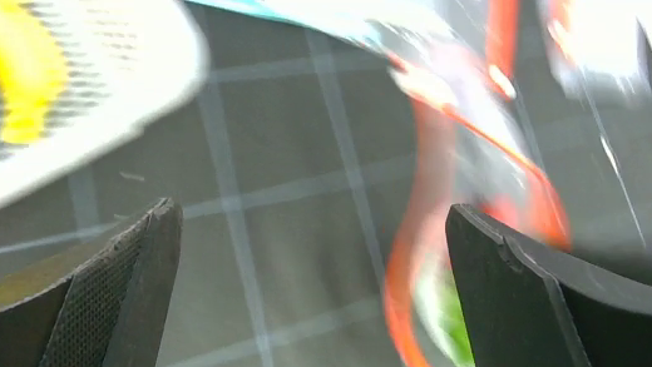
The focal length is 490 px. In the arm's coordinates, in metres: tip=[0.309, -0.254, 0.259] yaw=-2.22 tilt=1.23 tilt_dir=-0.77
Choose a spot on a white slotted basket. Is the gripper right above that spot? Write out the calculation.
White slotted basket: at (133, 51)
Where the gripper would land: (205, 281)
Offset right in the picture ≈ -0.068 m
Offset up in the picture ≈ 0.139 m
Picture right, in the arm's axes = (cos(yaw), sin(yaw)) = (cos(-2.22), sin(-2.22)) = (-0.605, -0.797)
Picture up, in the arm's axes = (-sin(yaw), cos(yaw)) = (0.797, -0.605)
Move = offset right * picture right + offset up * picture up = -0.068 * (-0.605, -0.797) + 0.139 * (0.797, -0.605) = (0.152, -0.030) m
Target = tip + move = (0.309, -0.254) + (0.152, -0.030) = (0.461, -0.284) m
Distance to move = sqrt(0.152^2 + (-0.030)^2) = 0.155 m
Lined up (within 0.02 m)? 0.155 >= 0.02, so no
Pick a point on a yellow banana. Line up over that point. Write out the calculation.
Yellow banana: at (25, 62)
Where the gripper would land: (205, 281)
Offset right in the picture ≈ -0.136 m
Offset up in the picture ≈ 0.135 m
Picture right, in the arm's axes = (cos(yaw), sin(yaw)) = (cos(-2.22), sin(-2.22)) = (-0.605, -0.797)
Picture up, in the arm's axes = (-sin(yaw), cos(yaw)) = (0.797, -0.605)
Move = offset right * picture right + offset up * picture up = -0.136 * (-0.605, -0.797) + 0.135 * (0.797, -0.605) = (0.190, 0.027) m
Target = tip + move = (0.309, -0.254) + (0.190, 0.027) = (0.499, -0.227) m
Distance to move = sqrt(0.190^2 + 0.027^2) = 0.192 m
Lined up before the move (within 0.02 m)? 0.192 >= 0.02, so no
